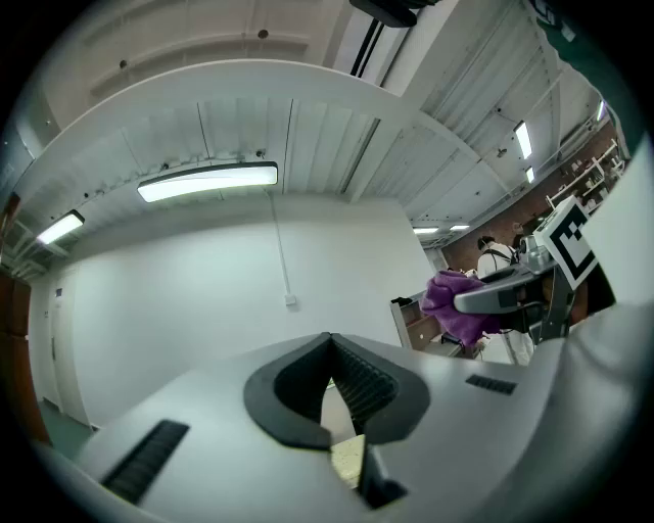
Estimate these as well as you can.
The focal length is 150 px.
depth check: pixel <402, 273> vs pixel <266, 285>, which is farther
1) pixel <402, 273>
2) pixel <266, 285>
1) pixel <402, 273>
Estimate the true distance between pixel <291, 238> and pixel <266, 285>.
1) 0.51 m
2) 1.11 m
1) 0.51 m
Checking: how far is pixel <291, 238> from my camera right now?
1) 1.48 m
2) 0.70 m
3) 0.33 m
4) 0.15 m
1) 1.48 m
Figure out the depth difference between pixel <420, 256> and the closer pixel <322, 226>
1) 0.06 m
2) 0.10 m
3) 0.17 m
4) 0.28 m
4) 0.28 m
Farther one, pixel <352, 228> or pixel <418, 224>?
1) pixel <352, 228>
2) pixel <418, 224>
2) pixel <418, 224>
